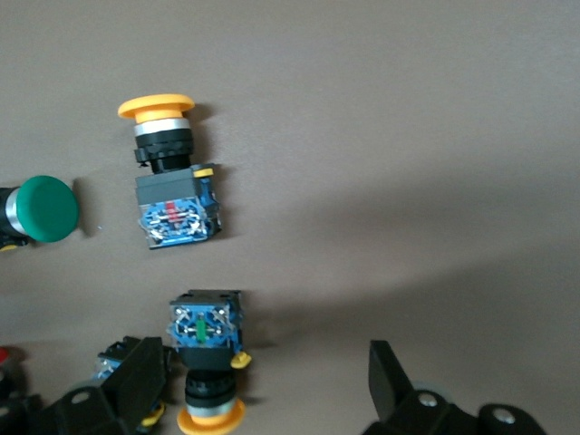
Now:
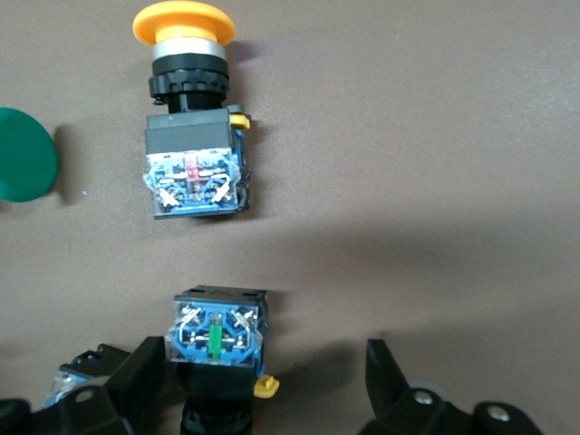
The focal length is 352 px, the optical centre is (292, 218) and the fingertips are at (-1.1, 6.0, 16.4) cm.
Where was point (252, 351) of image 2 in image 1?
[226, 337]
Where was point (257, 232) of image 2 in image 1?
[230, 247]
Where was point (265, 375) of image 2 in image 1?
[240, 352]
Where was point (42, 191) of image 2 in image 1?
[69, 231]
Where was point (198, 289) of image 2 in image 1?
[189, 293]
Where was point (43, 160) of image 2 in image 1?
[67, 209]
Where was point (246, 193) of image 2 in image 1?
[214, 224]
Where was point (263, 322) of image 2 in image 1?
[237, 314]
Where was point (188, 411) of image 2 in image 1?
[189, 380]
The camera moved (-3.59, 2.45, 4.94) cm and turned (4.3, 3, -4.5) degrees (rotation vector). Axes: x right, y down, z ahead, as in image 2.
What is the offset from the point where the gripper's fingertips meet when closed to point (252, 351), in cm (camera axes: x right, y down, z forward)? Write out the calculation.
In image 1: (226, 337)
Lens distortion: small
Corrected for the turn = (226, 337) rotated by (-4.3, -3, 4.5) degrees = (194, 362)
Disparity in x = 194 - 252 = -58 px
Pixels from centre = 194 - 292 = -98 px
Depth = (focal length × move right - pixels from centre × move ahead) / disparity = (352 × (-3.59) - (-98) × 4.94) / (-58) = (-1263.68 - (-484.12)) / (-58) = -779.56 / (-58) = 13.4 cm
Right of the camera = (x - centre x) × depth / focal length = (252 - 292) × 13.4 / 352 = -1.5 cm
Down from the camera = (y - centre y) × depth / focal length = (351 - 218) × 13.4 / 352 = 5.1 cm
From the fingertips = (right, down, depth) - fingertips = (-1.5, 5.1, 13.4) - (-1.1, 6.0, 16.4) = (-0.4, -0.9, -3.0) cm
Between the fingers? maybe
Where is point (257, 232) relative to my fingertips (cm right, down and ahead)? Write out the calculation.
In image 1: (230, 247)
Lens distortion: small
Corrected for the turn = (230, 247) rotated by (-4.3, -3, 4.5) degrees = (207, 268)
Disparity in x = 207 - 257 = -50 px
Pixels from centre = 207 - 292 = -85 px
Depth = (focal length × move right - pixels from centre × move ahead) / disparity = (352 × (-3.59) - (-85) × 4.94) / (-50) = (-1263.68 - (-419.9)) / (-50) = -843.78 / (-50) = 16.9 cm
Right of the camera = (x - centre x) × depth / focal length = (257 - 292) × 16.9 / 352 = -1.7 cm
Down from the camera = (y - centre y) × depth / focal length = (232 - 218) × 16.9 / 352 = 0.7 cm
From the fingertips = (right, down, depth) - fingertips = (-1.7, 0.7, 16.9) - (-1.1, 6.0, 16.4) = (-0.6, -5.3, 0.5) cm
Between the fingers? no
